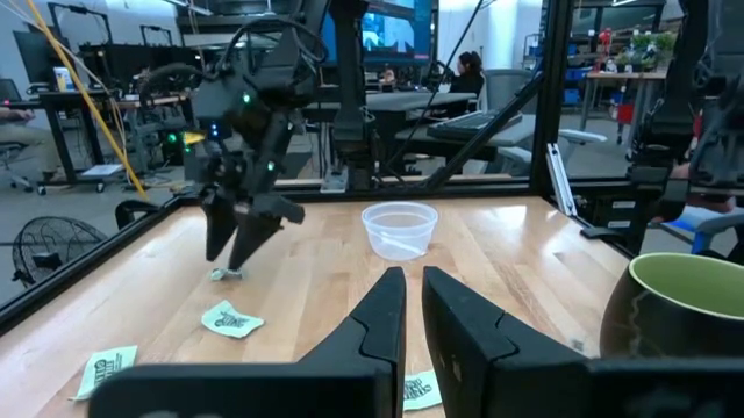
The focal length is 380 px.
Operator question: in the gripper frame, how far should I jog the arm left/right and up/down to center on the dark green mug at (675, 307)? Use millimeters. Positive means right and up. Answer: 174, -77
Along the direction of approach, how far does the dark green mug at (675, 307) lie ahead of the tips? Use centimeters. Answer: 9.9
